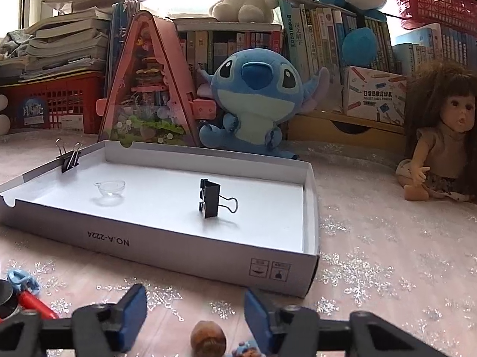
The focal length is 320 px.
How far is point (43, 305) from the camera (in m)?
0.175
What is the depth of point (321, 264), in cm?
24.8
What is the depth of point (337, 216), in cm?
32.9
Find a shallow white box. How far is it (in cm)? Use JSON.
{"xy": [156, 173], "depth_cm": 42.2}
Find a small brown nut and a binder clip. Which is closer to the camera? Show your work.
Small brown nut: pixel (208, 339), depth ~ 16.1 cm
Binder clip: pixel (210, 195), depth ~ 30.5 cm
Comparison: 16.1 < 30.5
Closer to the camera: small brown nut
